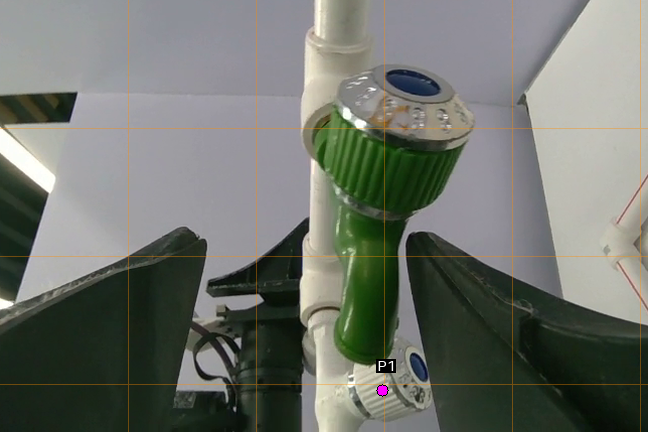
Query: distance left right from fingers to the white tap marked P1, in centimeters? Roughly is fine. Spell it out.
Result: right by four centimetres
